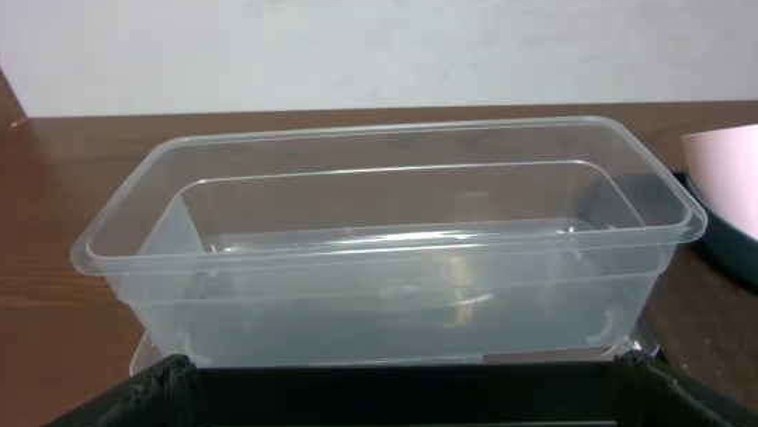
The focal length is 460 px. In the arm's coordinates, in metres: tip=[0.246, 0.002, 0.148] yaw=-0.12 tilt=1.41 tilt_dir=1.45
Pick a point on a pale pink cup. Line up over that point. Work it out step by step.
Pale pink cup: pixel (746, 160)
Going straight down, the gripper lands: below the image
Offset right in the image ≈ 0.231 m
Offset up in the image ≈ 0.212 m
Image right, in the arm's axes = (cos(yaw), sin(yaw)) = (cos(-0.12), sin(-0.12)) = (0.993, -0.120)
Image up, in the arm's axes = (-sin(yaw), cos(yaw)) = (0.120, 0.993)
Move = offset right × image right + offset up × image up = 0.231 × (0.993, -0.120) + 0.212 × (0.120, 0.993) = (0.255, 0.183) m
Target = tip + move = (0.246, 0.002) + (0.255, 0.183) = (0.501, 0.185) m
Length of the move = √(0.255² + 0.183²) = 0.314 m
Lined up already (within 0.02 m)? 0.314 ≥ 0.02, so no
